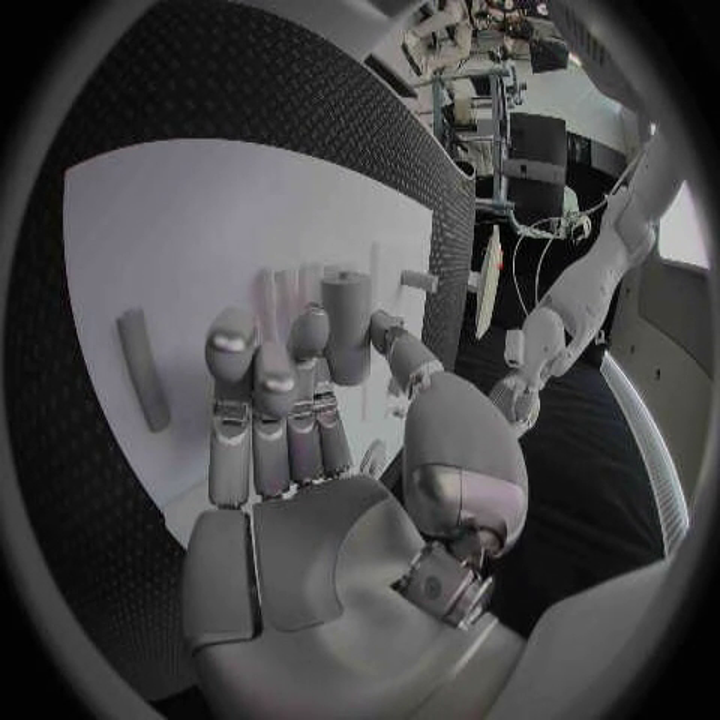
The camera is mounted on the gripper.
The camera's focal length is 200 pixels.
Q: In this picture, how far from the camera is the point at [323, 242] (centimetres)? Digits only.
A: 14.2
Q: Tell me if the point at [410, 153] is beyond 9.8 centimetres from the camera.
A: Yes
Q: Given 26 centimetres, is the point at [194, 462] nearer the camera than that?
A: Yes
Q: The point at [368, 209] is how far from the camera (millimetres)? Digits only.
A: 168
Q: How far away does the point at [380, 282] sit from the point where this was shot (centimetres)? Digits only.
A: 20.6
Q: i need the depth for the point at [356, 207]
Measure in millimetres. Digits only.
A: 157
